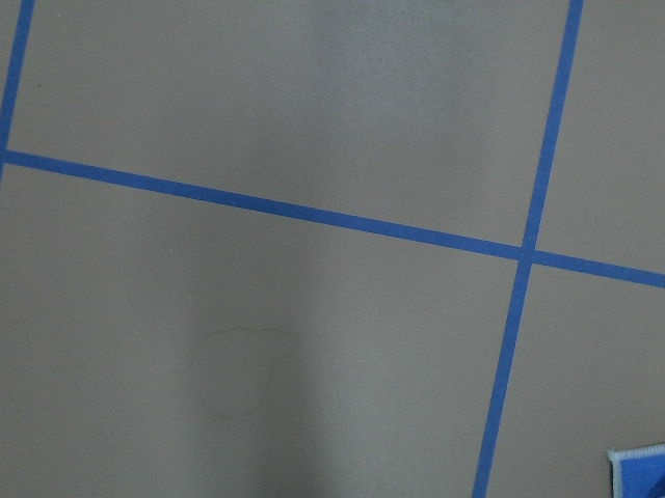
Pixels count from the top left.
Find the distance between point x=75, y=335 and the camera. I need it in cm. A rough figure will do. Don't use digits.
thirty-six centimetres
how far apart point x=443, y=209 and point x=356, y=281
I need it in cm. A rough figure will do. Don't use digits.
eight centimetres
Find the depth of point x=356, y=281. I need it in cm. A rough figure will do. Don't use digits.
thirty-five centimetres
